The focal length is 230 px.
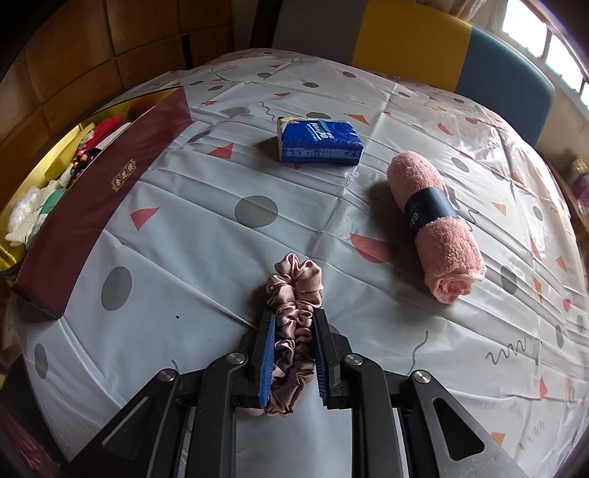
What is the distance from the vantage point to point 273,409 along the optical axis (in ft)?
0.30

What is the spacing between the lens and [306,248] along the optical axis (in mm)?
147

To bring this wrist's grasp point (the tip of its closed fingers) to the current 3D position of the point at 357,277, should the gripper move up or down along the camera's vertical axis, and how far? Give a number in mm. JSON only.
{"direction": "up", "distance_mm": 24}

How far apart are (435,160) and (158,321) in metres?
0.32

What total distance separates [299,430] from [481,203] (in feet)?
0.92

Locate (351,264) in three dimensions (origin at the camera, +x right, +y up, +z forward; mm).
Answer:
(38, -5, 144)

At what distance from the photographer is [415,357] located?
114mm

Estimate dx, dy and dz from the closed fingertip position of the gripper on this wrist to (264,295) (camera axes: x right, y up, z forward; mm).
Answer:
(-17, 14, 1)

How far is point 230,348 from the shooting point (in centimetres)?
11.2

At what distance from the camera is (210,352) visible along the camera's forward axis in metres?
0.11

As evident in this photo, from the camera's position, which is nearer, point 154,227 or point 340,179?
point 154,227

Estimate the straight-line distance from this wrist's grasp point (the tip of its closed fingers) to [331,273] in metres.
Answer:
0.04

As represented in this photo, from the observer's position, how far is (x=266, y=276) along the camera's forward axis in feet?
0.45

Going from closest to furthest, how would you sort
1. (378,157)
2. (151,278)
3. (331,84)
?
(151,278) → (378,157) → (331,84)

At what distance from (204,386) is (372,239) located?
13.8 cm

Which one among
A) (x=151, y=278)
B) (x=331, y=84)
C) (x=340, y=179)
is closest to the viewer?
(x=151, y=278)

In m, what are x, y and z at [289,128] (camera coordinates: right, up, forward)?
(-0.003, 0.111, 0.174)

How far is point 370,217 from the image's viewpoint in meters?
0.17

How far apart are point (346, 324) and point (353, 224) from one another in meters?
0.07

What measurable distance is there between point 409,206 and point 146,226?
19.8cm

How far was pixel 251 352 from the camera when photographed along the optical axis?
84mm

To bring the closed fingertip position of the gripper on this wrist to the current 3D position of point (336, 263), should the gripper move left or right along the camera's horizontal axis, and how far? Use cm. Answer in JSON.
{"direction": "right", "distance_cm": 2.7}

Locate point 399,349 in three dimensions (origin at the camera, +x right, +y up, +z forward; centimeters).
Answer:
(6.4, -5.6, 11.7)

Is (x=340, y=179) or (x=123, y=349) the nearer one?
(x=123, y=349)

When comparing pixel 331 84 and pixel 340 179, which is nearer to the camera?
pixel 340 179

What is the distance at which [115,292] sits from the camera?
0.12 metres

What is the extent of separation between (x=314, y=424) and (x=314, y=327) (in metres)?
0.06
